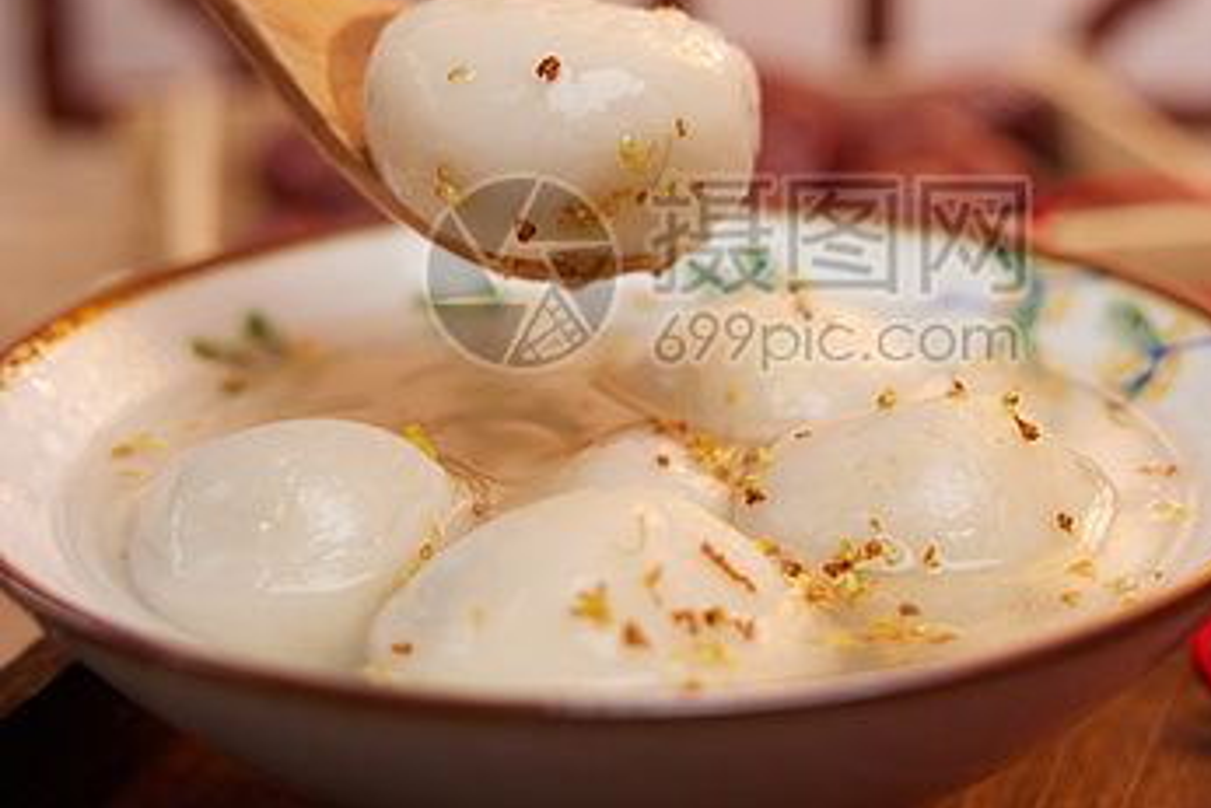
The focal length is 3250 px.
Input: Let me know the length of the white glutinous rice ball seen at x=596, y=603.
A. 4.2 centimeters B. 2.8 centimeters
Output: A.
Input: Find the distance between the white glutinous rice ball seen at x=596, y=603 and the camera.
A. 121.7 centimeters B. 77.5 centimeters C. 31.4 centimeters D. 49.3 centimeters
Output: C.
